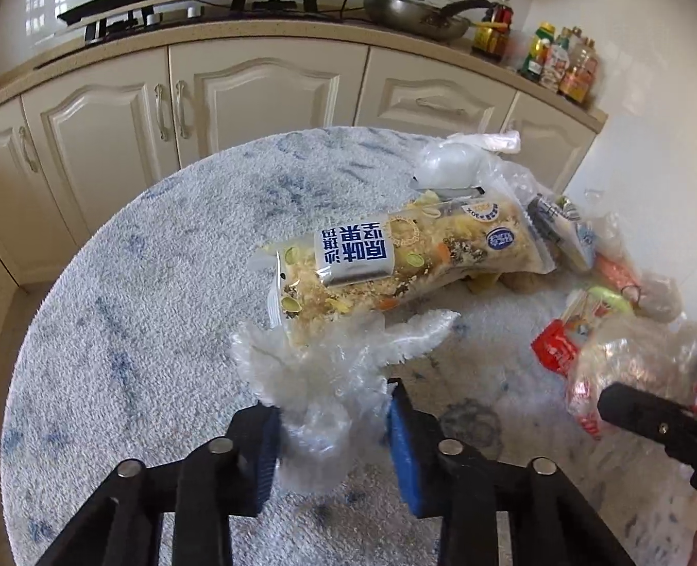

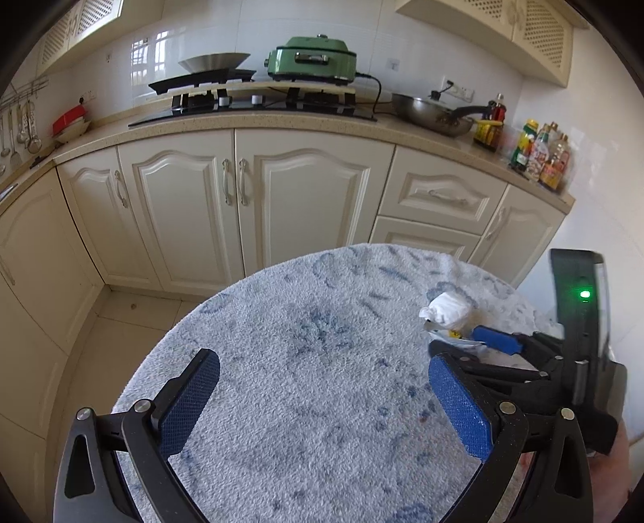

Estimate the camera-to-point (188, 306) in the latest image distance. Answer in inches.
41.7 in.
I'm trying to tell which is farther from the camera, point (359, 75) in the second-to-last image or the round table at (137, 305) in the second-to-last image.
Point (359, 75) in the second-to-last image.
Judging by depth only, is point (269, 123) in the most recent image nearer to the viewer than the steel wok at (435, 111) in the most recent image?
Yes.
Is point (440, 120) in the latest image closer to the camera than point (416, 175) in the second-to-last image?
No.
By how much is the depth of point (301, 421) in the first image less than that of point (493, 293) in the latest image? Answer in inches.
7.3 in.
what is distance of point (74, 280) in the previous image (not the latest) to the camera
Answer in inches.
5.9 in.
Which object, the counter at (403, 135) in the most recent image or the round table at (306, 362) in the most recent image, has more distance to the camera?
The counter.
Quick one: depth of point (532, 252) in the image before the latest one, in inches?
7.7 in.
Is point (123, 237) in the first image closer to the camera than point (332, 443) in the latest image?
No.
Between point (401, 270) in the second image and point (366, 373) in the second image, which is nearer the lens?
Point (366, 373) in the second image.
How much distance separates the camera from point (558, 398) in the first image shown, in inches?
6.9 in.
